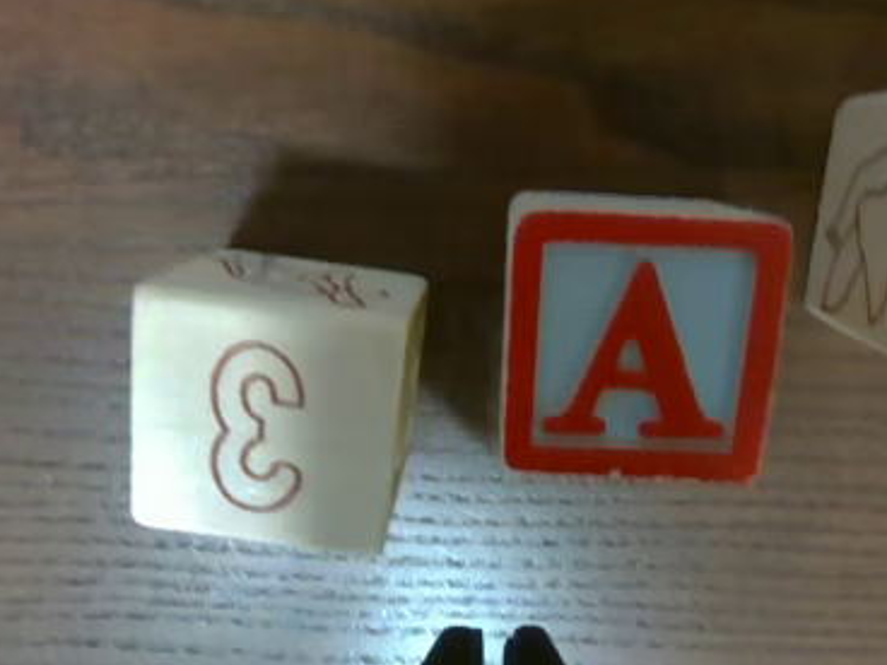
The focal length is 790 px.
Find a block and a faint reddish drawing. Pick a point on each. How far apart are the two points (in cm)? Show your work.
Block: at (644, 275), depth ≈ 8.3 cm
Faint reddish drawing: at (871, 198), depth ≈ 9.4 cm
Difference in the image plane ≈ 3.2 cm
Depth difference = 9.4 - 8.3 = 1.1 cm
Total distance = √(difference in the image plane² + depth difference²) = √(3.2² + 1.1²) = 3.4 cm
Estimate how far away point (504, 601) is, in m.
0.129
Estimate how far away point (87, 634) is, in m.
0.132
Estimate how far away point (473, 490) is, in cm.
12.3
